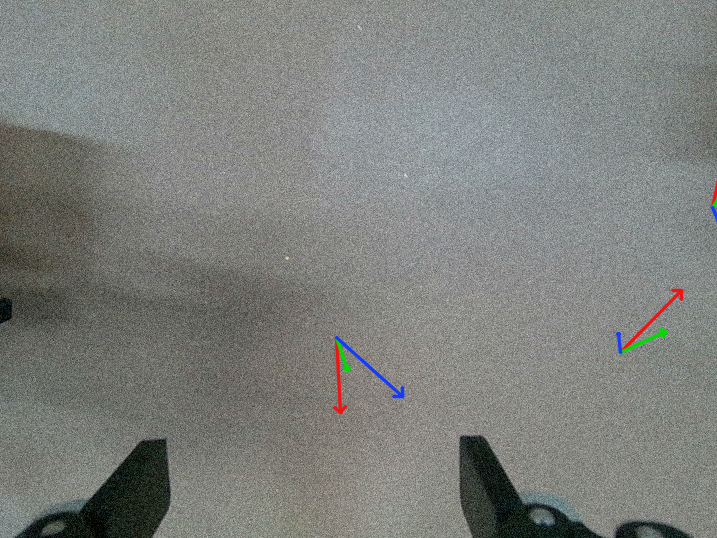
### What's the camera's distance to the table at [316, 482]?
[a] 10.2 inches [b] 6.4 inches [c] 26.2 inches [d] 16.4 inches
c

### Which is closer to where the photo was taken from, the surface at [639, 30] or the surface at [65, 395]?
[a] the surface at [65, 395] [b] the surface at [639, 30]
b

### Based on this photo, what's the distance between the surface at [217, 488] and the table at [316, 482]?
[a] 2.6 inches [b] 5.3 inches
b

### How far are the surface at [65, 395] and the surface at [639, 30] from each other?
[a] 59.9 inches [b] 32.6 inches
b

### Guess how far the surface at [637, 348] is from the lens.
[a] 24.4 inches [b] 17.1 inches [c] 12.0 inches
a

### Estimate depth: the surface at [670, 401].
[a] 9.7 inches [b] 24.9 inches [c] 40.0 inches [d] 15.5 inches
b

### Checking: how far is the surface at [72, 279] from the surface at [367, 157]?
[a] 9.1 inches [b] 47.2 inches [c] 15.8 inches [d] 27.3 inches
c

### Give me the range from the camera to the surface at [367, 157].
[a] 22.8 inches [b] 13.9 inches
a

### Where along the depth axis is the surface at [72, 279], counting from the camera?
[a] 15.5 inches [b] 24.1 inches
b

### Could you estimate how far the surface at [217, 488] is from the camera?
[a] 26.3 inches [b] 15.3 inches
a

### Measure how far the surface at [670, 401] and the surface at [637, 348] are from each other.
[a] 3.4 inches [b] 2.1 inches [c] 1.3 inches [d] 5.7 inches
a

